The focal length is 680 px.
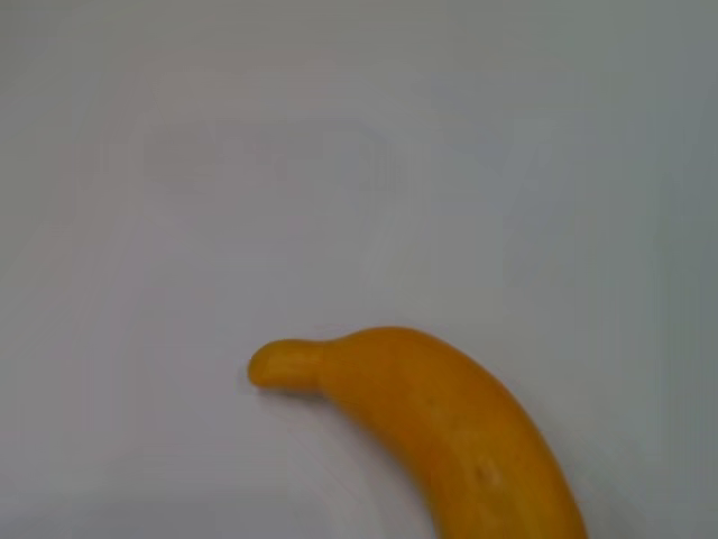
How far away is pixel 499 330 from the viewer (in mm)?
237

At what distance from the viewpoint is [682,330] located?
0.23 meters

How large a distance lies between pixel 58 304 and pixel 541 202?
0.18m

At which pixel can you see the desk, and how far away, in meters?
[226,170], 0.274 meters

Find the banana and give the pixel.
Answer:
(449, 427)

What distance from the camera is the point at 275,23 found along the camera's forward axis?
0.997ft

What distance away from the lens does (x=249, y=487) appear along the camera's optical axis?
0.738 ft

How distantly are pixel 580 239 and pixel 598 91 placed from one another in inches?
2.65

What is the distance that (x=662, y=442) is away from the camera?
21.8 cm

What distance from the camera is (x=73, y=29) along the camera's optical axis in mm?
314

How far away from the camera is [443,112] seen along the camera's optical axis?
10.89 inches

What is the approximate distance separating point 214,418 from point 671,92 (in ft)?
0.70

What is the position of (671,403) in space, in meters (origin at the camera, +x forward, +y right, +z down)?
(0.223, 0.099, 0.043)

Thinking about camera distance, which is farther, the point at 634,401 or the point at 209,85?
the point at 209,85

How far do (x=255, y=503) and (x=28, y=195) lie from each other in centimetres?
15.7

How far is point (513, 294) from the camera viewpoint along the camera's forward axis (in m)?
0.24

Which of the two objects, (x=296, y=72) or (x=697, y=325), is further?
(x=296, y=72)

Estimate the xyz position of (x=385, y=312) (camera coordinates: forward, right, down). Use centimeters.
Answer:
(24.3, 0.7, 1.5)
